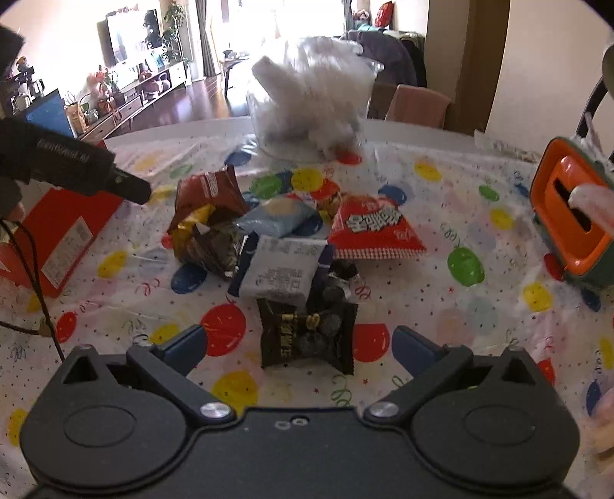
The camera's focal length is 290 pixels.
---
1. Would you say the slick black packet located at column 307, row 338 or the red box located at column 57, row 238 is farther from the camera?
The red box.
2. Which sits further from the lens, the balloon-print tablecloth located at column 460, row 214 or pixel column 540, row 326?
The more distant is the balloon-print tablecloth located at column 460, row 214.
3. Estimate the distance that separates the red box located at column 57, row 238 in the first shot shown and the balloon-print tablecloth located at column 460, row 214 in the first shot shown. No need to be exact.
approx 522 millimetres
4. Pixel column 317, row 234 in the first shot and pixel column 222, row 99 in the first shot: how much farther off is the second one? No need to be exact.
By about 2663 millimetres.
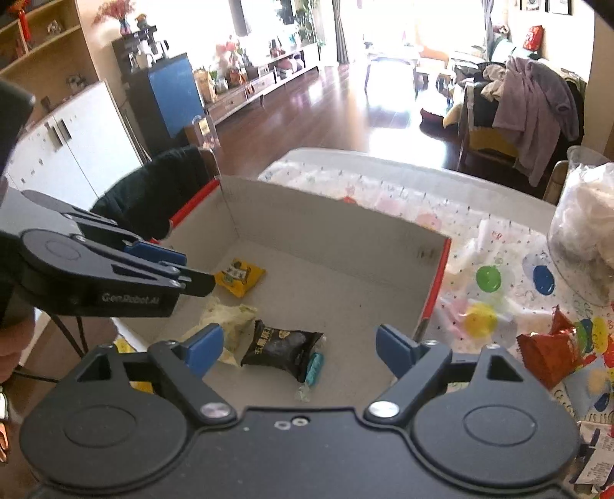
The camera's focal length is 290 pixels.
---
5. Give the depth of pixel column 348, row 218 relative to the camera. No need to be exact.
Around 281 millimetres.
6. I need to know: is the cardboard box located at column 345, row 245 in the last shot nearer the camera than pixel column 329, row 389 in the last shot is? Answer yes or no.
No.
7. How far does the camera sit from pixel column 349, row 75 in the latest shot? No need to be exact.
About 3368 millimetres.
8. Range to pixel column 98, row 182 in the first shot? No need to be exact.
It's about 137 millimetres away.
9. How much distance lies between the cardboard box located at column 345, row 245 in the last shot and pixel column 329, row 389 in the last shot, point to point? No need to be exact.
Somewhere around 153 millimetres.
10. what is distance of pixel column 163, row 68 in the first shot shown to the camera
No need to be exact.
The camera is 2985 millimetres from pixel column 163, row 68 in the first shot shown.
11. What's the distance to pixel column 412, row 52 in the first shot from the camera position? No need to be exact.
1373 millimetres or so.
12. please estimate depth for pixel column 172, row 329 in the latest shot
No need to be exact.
Approximately 323 millimetres.
